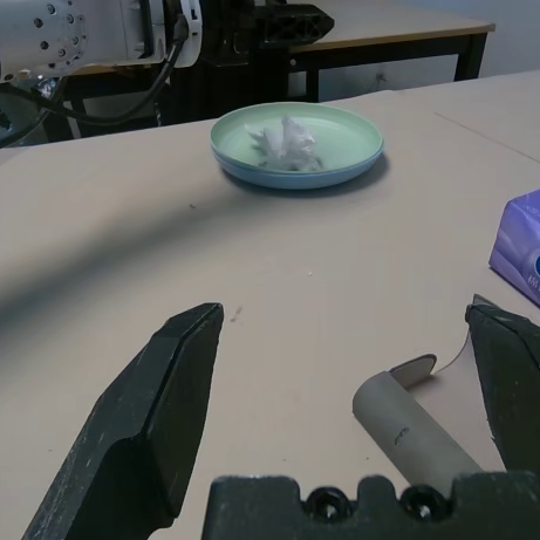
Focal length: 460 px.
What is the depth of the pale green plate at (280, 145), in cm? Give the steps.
True span ≈ 17.8 cm
Opposite edges: (212, 145), (382, 145)
Apparent span = 382 − 212 = 170 px
Distance = focal length × true span ÷ apparent span = 460 × 17.8 ÷ 170 = 48.2 cm
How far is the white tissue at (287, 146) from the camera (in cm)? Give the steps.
True span ≈ 5.3 cm
Opposite edges: (263, 154), (314, 139)
Apparent span = √((314 − 263)² + (154 − 139)²) = 53 px
Distance = focal length × true span ÷ apparent span = 460 × 5.3 ÷ 53 = 46.0 cm
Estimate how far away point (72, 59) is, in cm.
28.3
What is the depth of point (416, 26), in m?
1.260
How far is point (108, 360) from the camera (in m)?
0.271
